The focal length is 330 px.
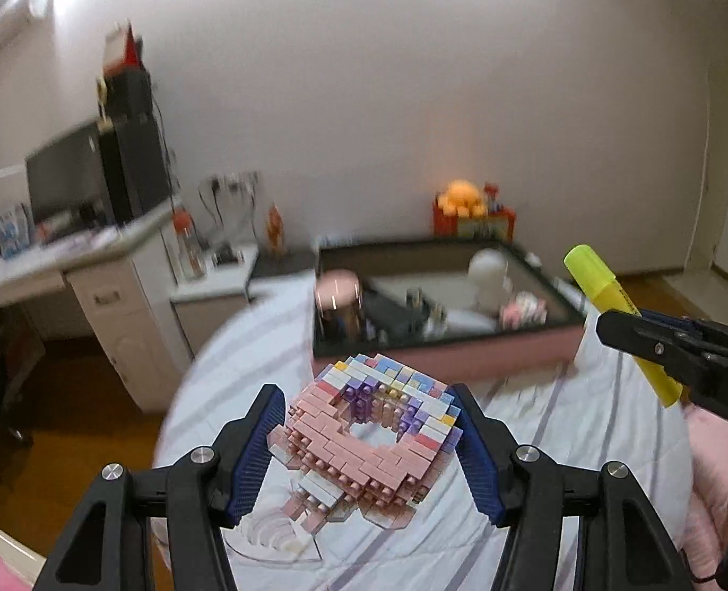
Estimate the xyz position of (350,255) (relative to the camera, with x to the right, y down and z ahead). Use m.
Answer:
(-0.019, -0.057, 0.467)

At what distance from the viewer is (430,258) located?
47.9cm

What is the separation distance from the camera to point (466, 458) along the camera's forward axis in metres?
0.089

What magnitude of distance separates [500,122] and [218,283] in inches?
54.79

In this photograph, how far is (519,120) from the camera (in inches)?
50.08

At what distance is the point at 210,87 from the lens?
1.017m

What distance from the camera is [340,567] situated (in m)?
0.154

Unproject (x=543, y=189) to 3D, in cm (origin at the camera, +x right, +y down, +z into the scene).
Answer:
(93.3, -56.0, 146.3)

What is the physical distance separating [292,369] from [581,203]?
74.49 inches

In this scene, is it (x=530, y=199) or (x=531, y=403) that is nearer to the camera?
(x=531, y=403)

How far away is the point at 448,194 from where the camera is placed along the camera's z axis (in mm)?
1278

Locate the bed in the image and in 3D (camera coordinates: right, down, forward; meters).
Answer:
[555,434], at (0.167, 0.119, 0.230)

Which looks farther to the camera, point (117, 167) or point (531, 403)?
point (117, 167)

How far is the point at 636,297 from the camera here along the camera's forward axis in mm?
1707

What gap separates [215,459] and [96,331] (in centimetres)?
121.6

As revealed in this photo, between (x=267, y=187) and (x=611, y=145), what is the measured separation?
1904mm

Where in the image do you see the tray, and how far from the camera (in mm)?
(449, 352), 279 mm

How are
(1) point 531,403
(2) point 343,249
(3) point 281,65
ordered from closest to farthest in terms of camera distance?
(1) point 531,403
(2) point 343,249
(3) point 281,65

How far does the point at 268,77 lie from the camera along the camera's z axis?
104.9 centimetres
